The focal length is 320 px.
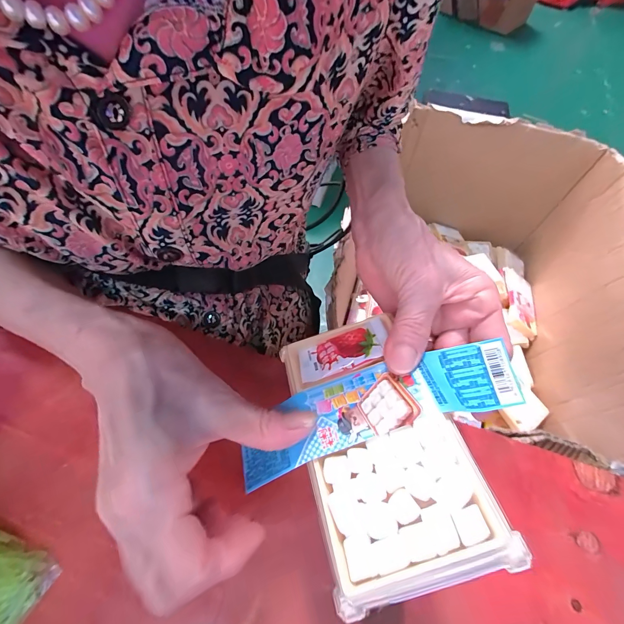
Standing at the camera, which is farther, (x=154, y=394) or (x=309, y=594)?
(x=309, y=594)

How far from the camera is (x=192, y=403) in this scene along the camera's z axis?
0.153 meters

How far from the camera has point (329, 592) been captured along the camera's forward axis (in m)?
0.193

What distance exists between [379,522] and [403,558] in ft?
0.049

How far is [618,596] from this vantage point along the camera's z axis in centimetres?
20.0

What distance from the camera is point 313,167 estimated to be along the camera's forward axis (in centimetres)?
21.1

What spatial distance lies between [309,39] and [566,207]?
71.4 centimetres

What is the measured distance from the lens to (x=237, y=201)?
0.200 meters

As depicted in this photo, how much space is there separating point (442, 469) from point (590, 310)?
21.95 inches

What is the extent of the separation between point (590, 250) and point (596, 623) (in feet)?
1.853

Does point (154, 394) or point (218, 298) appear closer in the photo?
point (154, 394)

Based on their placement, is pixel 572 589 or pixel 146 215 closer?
pixel 146 215

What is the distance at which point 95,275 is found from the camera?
288 millimetres

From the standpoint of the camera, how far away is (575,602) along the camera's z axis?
7.78 inches

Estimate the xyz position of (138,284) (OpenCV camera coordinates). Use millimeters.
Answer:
(-154, -24, 283)

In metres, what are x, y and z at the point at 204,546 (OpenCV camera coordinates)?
(-0.044, 0.096, 0.131)

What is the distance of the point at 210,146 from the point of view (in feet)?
0.552

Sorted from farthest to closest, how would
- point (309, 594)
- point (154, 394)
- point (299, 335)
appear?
1. point (299, 335)
2. point (309, 594)
3. point (154, 394)

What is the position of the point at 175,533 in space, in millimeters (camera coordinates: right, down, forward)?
(-54, 87, 126)

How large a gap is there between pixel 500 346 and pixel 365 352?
74 millimetres

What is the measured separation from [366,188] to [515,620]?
0.289m

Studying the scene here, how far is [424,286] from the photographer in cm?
17.9

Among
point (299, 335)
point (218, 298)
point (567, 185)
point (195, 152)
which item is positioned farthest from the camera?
point (567, 185)
